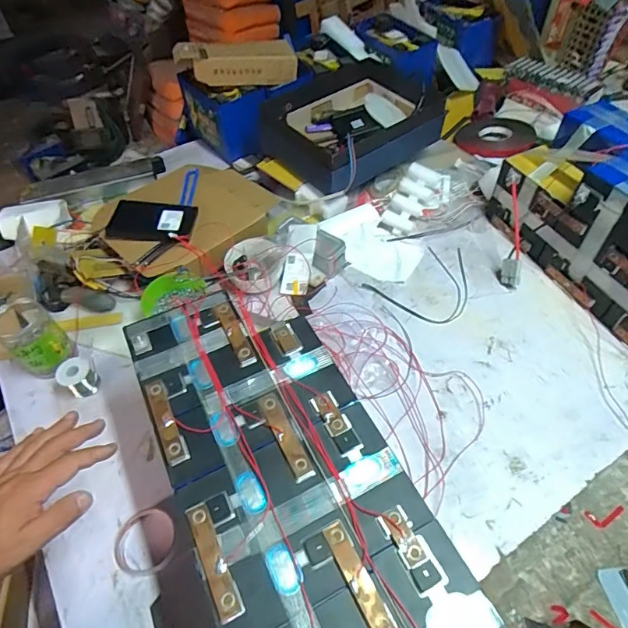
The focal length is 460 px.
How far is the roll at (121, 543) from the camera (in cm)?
63.8
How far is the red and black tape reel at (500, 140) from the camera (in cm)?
114.6
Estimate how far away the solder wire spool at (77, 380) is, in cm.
79.2
